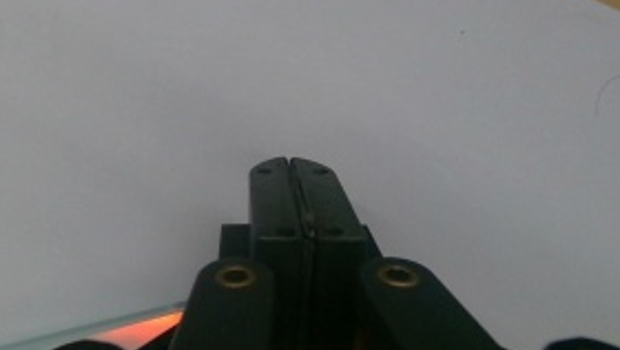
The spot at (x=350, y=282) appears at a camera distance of 7.7 cm.
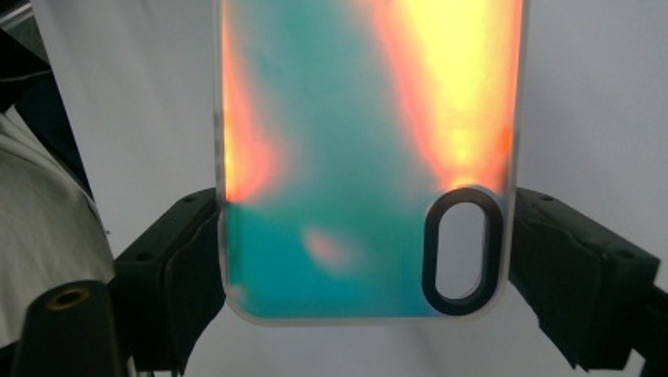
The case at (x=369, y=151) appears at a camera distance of 7.9 cm.
